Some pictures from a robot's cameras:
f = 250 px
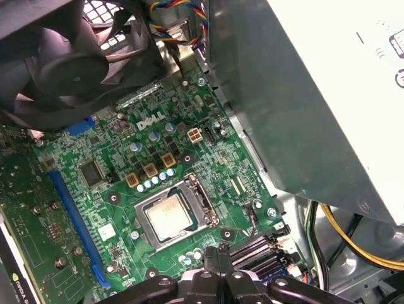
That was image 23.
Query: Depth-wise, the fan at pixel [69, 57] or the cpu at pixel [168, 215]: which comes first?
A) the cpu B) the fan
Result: B
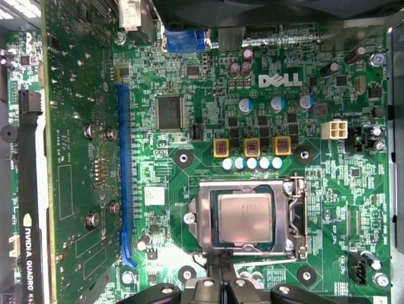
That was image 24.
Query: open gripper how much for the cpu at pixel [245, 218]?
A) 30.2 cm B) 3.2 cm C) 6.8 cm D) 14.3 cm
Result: B
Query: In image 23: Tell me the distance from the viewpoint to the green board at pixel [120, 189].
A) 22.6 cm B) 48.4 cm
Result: A
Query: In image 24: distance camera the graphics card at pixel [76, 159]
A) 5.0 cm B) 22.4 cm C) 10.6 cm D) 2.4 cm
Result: C
